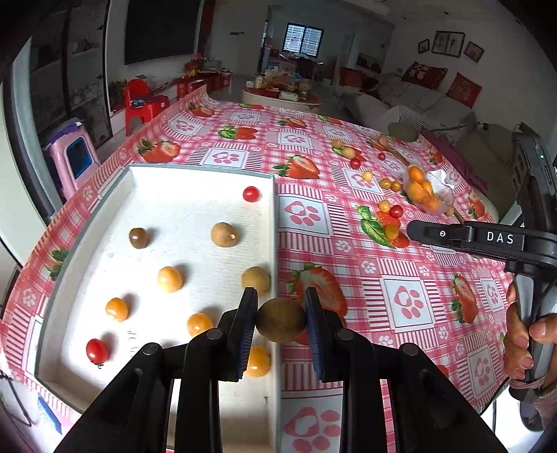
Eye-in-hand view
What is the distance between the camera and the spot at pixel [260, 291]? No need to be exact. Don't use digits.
One hundred seventy-eight millimetres

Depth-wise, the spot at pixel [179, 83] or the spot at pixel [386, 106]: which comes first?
The spot at pixel [386, 106]

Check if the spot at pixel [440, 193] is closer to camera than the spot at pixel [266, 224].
No

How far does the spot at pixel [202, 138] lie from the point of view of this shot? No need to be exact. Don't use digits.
Three hundred eighty-four millimetres

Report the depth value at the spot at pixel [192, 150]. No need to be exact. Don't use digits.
Three hundred forty-seven millimetres

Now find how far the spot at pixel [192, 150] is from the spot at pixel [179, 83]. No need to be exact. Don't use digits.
Two thousand nine hundred thirty-five millimetres

